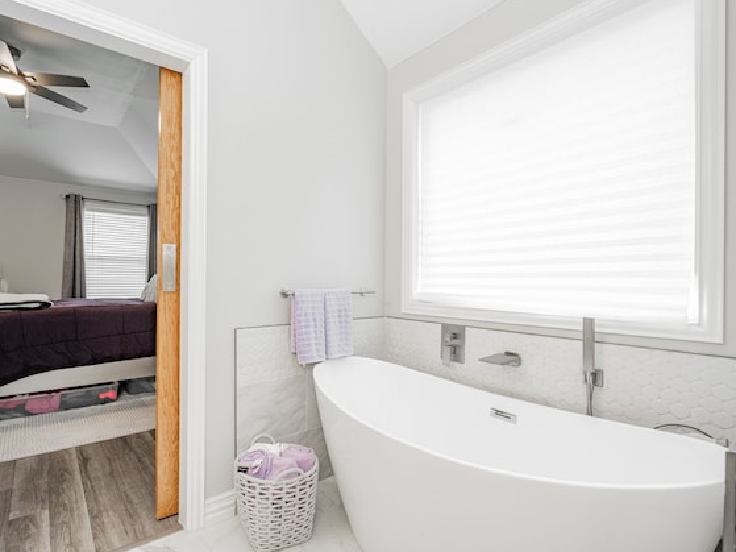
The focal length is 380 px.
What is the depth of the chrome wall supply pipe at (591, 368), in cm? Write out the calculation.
Edges: (586, 317), (593, 414)
Real size ~ 37.6 cm
Size in the image = sqrt((593 - 586)**2 + (414 - 317)**2) = 97 px
Depth = focal length * real size / size in the image = 380 * 37.6 / 97 = 147.3 cm
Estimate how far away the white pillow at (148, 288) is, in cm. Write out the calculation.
Edges: (155, 273), (151, 302)
Real size ~ 29.0 cm
Size in the image = sqrt((155 - 151)**2 + (302 - 273)**2) = 29 px
Depth = focal length * real size / size in the image = 380 * 29.0 / 29 = 380.0 cm
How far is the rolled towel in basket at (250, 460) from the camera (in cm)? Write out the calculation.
Edges: (237, 462), (265, 462)
Real size ~ 12.0 cm
Size in the image = 265 - 237 = 28 px
Depth = focal length * real size / size in the image = 380 * 12.0 / 28 = 162.9 cm
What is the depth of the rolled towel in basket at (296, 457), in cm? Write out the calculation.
Edges: (281, 450), (315, 463)
Real size ~ 15.9 cm
Size in the image = sqrt((315 - 281)**2 + (463 - 450)**2) = 36 px
Depth = focal length * real size / size in the image = 380 * 15.9 / 36 = 167.8 cm
